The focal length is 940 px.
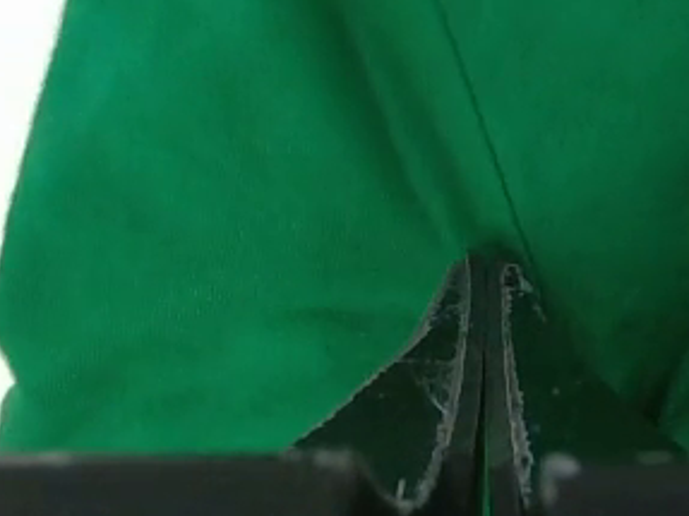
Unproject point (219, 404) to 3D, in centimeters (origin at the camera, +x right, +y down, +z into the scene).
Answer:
(-2.0, 2.4, 16.4)

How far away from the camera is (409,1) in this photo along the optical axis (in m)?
0.146

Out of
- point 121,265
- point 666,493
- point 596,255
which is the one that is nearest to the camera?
point 666,493

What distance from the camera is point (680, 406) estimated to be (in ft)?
0.450

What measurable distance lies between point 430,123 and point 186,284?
49mm

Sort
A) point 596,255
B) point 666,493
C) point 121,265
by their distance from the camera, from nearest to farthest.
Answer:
point 666,493 → point 596,255 → point 121,265

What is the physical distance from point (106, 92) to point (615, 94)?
0.083 meters

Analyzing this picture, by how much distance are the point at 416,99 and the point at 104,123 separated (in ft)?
0.169

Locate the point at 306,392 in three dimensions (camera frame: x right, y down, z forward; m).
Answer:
(-0.006, 0.022, 0.161)

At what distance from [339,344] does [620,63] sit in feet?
0.210

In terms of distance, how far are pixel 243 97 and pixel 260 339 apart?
4.0 cm

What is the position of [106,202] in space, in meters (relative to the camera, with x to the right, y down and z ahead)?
(-0.038, -0.009, 0.162)

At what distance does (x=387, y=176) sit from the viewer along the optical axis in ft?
0.499

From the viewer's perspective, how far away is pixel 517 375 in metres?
0.097

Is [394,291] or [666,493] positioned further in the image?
[394,291]

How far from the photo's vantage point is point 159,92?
15.7 cm

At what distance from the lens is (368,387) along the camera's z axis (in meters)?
0.098

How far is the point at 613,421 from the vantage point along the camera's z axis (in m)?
0.084

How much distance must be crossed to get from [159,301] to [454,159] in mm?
54

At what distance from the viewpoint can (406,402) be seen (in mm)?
92

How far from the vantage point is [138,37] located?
0.158 m

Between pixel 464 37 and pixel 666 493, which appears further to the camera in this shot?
pixel 464 37
